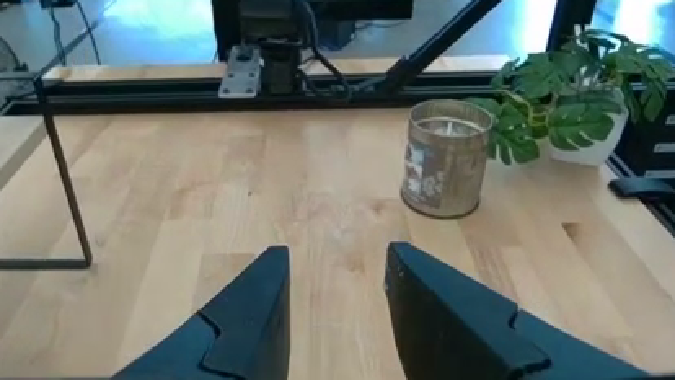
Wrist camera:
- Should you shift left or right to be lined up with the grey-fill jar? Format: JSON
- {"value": "right"}
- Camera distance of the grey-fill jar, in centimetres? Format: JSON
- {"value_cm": 47.2}
